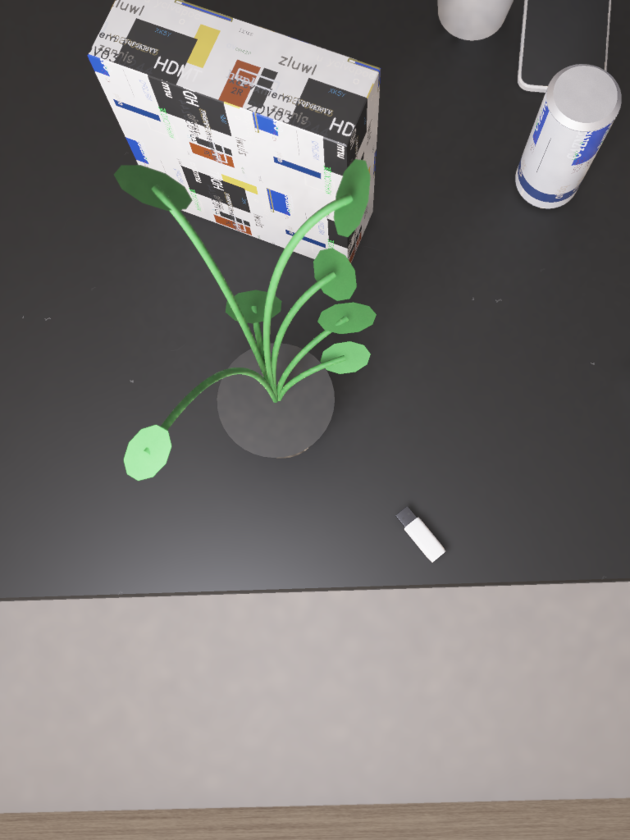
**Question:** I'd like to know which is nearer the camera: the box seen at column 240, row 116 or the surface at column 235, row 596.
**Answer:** The box seen at column 240, row 116.

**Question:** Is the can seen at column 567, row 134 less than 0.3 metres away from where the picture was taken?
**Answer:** No.

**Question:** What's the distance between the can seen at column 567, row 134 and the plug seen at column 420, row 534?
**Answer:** Approx. 0.314 metres.

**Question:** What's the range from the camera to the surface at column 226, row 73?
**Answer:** Approx. 0.579 metres.

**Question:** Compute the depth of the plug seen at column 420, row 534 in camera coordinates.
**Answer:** Approx. 0.713 metres.

